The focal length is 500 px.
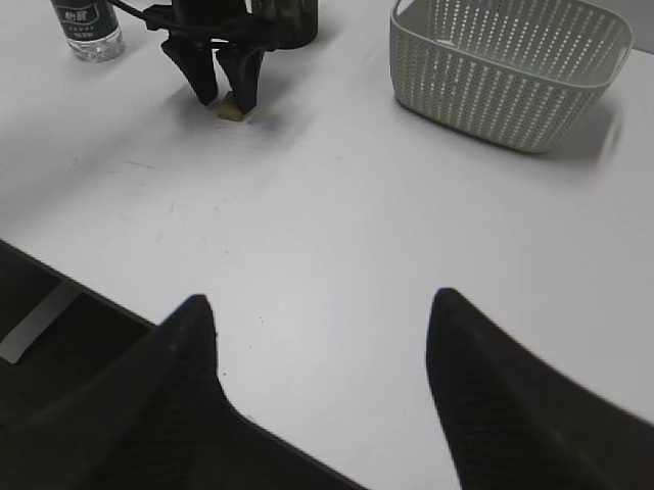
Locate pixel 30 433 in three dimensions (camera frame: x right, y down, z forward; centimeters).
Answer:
(-4.0, 2.8, 6.8)

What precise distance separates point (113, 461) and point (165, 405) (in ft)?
0.07

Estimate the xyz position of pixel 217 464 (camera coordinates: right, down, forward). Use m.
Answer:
(-0.222, 0.476, 1.004)

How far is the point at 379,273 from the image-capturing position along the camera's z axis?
398 mm

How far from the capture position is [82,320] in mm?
1158

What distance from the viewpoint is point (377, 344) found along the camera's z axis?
36.0 cm

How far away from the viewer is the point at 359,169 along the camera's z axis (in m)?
0.47

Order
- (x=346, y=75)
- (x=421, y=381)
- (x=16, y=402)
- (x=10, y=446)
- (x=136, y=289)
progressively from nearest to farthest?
(x=10, y=446) → (x=421, y=381) → (x=136, y=289) → (x=346, y=75) → (x=16, y=402)

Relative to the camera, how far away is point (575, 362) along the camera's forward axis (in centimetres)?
35.4

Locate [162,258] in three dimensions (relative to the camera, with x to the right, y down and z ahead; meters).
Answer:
(-0.133, 0.027, 0.403)

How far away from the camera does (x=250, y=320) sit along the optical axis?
1.215 feet

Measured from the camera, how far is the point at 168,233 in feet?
1.37

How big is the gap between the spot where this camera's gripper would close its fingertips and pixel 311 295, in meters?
0.26

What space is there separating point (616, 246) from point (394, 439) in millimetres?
249

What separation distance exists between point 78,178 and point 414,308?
318 mm

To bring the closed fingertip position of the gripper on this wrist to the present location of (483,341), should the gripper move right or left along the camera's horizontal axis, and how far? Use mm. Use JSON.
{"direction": "right", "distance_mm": 30}

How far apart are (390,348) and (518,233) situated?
0.513 feet

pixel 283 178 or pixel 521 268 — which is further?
pixel 283 178

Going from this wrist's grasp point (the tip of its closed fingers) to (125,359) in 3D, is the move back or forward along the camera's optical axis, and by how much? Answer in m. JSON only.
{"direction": "back", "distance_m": 0.033}

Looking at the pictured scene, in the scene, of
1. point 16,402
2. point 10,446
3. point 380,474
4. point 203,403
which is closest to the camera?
point 10,446

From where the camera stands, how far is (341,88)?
54.4 centimetres

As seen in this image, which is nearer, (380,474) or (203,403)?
(203,403)

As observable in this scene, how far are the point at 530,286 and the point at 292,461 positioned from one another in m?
0.22

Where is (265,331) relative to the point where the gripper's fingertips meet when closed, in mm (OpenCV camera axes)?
(-45, 52, 244)

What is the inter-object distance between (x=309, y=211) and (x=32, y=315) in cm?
97.7

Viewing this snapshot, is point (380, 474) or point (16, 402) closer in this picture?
point (380, 474)

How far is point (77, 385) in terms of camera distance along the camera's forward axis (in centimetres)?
107.2
